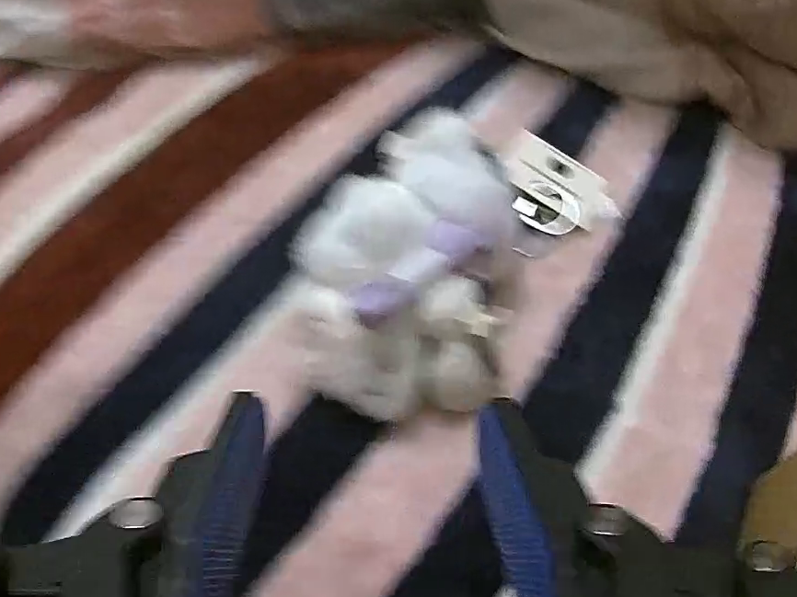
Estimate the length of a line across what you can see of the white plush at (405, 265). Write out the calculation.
True span ≈ 8.5 cm
Opposite edges: (297, 268), (516, 263)
Apparent span = √((516 - 297)² + (268 - 263)²) = 219 px
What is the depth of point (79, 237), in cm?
26.6
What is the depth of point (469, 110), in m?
0.308
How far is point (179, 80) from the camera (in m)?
0.352
